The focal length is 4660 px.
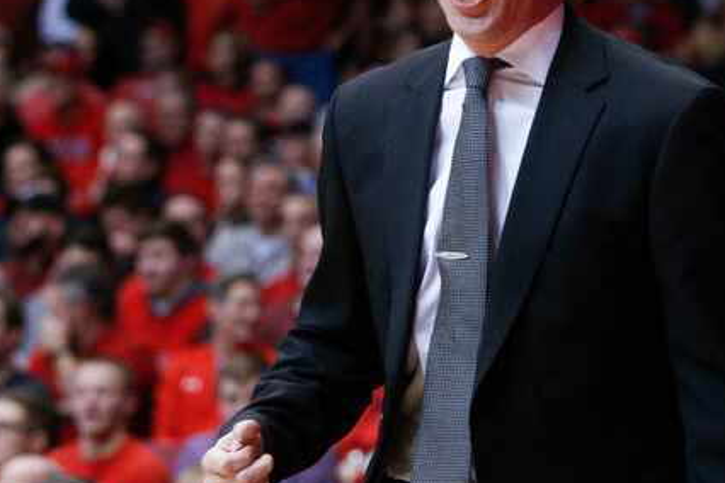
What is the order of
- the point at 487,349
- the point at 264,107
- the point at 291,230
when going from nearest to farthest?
the point at 487,349 < the point at 291,230 < the point at 264,107

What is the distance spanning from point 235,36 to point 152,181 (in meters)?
4.28

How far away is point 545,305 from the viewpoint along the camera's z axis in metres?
5.64

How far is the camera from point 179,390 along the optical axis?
55.1ft

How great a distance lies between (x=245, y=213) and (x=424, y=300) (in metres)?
14.5

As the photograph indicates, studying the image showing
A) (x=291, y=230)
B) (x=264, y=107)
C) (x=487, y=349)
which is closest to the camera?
(x=487, y=349)

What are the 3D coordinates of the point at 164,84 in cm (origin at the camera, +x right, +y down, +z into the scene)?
(-104, -83, 2457)

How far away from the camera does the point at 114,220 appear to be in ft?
68.7

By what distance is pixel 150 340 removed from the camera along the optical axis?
1847 centimetres

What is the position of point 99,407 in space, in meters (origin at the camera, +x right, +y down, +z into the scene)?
(-0.85, 0.54, 15.11)

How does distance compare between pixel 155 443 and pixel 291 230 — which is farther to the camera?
pixel 291 230

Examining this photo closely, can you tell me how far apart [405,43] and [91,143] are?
8.11 ft

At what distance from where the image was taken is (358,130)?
20.1 ft

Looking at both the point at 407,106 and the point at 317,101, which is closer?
the point at 407,106

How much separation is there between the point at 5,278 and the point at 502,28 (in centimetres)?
1399

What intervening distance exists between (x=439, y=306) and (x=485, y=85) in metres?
0.32

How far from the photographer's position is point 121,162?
2213 centimetres

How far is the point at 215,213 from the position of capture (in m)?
22.1

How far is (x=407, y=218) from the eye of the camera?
232 inches

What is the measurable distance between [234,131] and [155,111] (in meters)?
1.31

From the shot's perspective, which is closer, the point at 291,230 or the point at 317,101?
the point at 291,230

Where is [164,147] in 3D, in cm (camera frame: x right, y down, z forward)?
(-99, -47, 2339)

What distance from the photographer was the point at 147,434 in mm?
17462
